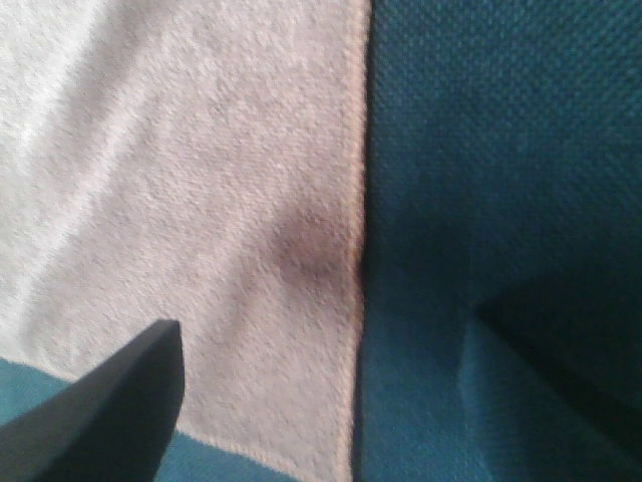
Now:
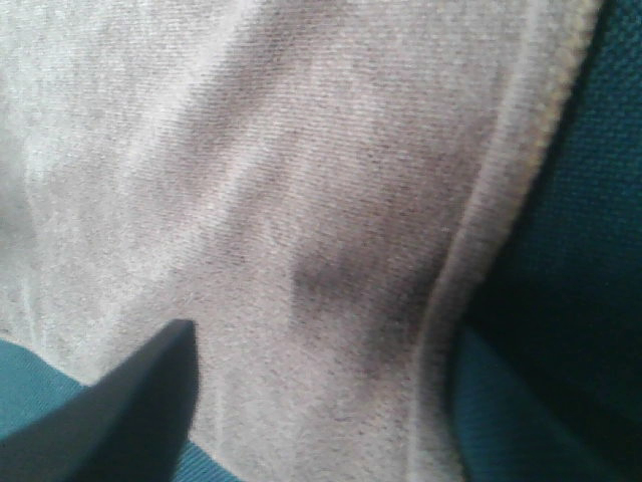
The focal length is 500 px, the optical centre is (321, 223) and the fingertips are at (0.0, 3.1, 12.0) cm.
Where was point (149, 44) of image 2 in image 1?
[30, 32]
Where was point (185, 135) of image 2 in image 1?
[66, 110]
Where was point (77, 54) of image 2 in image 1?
out of view
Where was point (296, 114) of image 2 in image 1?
[155, 81]
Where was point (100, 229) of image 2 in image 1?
[8, 210]
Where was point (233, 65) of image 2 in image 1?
[96, 41]
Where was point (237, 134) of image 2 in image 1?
[109, 103]
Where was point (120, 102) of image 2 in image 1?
[12, 89]
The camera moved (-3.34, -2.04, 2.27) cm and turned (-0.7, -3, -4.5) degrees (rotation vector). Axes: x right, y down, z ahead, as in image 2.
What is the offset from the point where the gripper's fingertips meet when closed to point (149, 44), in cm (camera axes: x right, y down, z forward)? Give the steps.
In image 1: (30, 32)
Lens distortion: small
Corrected for the turn = (30, 32) rotated by (0.7, 3, 4.5) degrees = (78, 10)
Parallax in x = 78 - 149 = -71 px
Pixels from centre = 78 - 321 = -243 px
Depth = (focal length * move right - pixels from centre * move ahead) / parallax = (500 * (-3.34) - (-243) * 2.27) / (-71) = (-1670 - (-551.61)) / (-71) = -1118.39 / (-71) = 15.8 cm
Right of the camera = (x - centre x) * depth / focal length = (149 - 321) * 15.8 / 500 = -5.4 cm
Down from the camera = (y - centre y) * depth / focal length = (44 - 223) * 15.8 / 500 = -5.7 cm
Offset = (right, down, depth) - fingertips = (-5.4, -5.7, 15.8) - (0.0, 3.1, 12.0) = (-5.4, -8.8, 3.8) cm
Would the fingertips close on that exact spot? no
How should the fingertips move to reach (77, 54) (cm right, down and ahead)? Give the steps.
In image 1: out of view, so can't triangulate
Depth by eye: about 18.3 cm
Right of the camera: about -8.8 cm
Down from the camera: about -6.1 cm
Offset = (right, down, depth) - fingertips = (-8.8, -6.1, 18.3) - (0.0, 3.1, 12.0) = (-8.8, -9.2, 6.3) cm
Would the fingertips close on that exact spot? no
